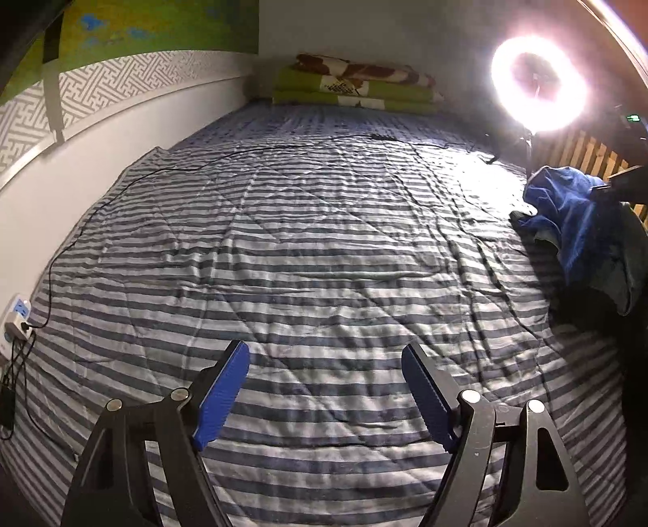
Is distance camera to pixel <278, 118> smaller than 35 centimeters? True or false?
false
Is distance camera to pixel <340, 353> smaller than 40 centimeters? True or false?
true
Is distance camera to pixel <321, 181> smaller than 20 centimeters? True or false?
false
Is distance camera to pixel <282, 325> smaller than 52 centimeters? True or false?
true
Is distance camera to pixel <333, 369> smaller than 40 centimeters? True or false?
true
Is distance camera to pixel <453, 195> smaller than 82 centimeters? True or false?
true
